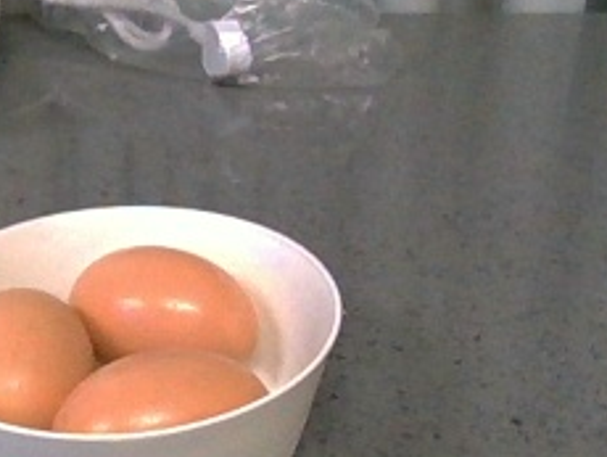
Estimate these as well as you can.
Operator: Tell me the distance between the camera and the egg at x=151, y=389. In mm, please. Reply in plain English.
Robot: 253mm or so.
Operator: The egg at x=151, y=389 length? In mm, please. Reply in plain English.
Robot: About 48mm.
